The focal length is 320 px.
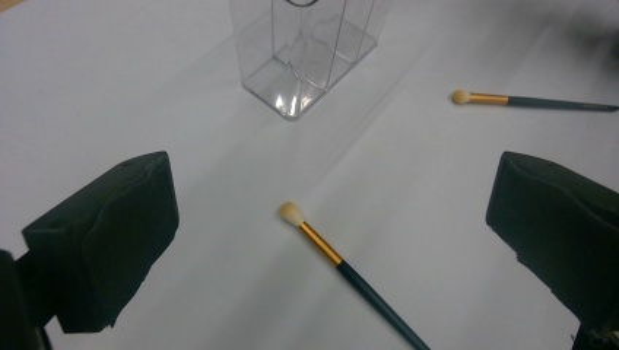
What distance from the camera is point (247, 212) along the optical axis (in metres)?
0.218

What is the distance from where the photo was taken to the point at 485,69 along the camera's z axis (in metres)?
0.296

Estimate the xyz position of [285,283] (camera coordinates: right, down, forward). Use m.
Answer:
(-0.015, 0.068, 0.200)

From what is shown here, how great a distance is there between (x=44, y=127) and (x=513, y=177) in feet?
0.970

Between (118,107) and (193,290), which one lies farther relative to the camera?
(118,107)

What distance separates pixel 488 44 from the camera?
1.021 feet

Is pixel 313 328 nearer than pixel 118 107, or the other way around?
pixel 313 328

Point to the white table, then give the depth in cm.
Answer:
(110, 88), 25.4 cm

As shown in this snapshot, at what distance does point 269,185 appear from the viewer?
22.8 centimetres

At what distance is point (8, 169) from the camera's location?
0.218 m

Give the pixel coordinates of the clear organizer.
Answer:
(307, 59)

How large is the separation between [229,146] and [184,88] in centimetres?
6.9

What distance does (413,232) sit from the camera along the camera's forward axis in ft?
0.725

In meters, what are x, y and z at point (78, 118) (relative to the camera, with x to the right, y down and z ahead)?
(-0.177, -0.043, 0.240)

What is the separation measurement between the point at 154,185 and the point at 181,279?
5.68 inches

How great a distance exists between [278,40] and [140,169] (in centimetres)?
14.8

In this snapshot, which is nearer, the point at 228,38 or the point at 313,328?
the point at 313,328

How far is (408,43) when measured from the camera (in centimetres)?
30.3

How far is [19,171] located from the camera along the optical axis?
0.218 m
